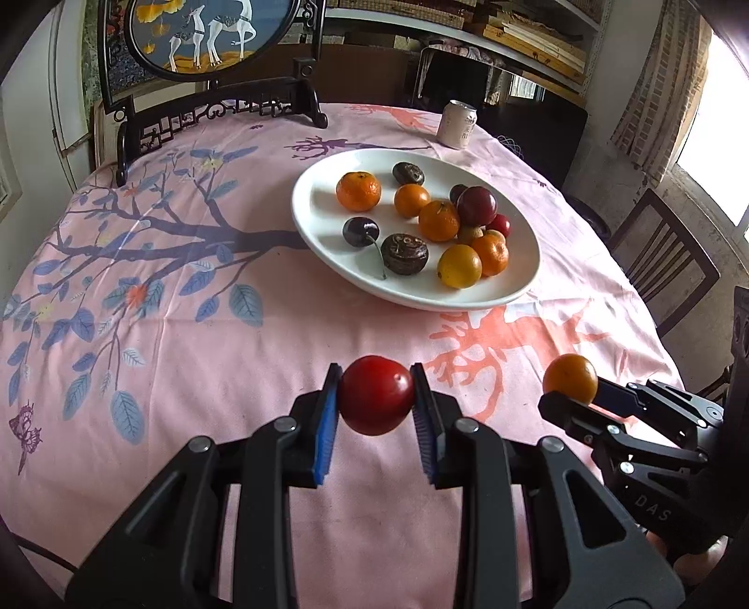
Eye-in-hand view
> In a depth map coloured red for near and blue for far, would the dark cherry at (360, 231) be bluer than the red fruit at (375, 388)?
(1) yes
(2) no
(1)
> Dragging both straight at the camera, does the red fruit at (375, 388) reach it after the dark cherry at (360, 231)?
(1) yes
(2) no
(2)
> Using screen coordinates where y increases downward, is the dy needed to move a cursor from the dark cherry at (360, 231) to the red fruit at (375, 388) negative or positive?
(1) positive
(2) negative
(1)
